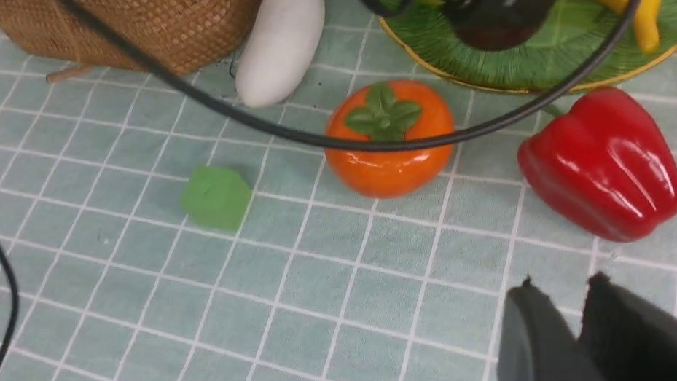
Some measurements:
Query: camera to the small green cube at pixel (216, 197) distance pls
I need it in inches. Leave out the unit.
Result: 19
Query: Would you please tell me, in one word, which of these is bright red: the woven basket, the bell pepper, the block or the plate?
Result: Pepper
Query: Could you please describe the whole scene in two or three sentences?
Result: Several colourful, produce-like items and a small green block sit on a pale green surface with a white grid of lines. A woven basket is at the top left and a green plate holding more items is at the top right. A dark cable arcs across the view, and dark gripper parts show at the bottom right.
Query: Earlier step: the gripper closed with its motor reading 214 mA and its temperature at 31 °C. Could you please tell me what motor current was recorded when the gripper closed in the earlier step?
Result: 214 mA
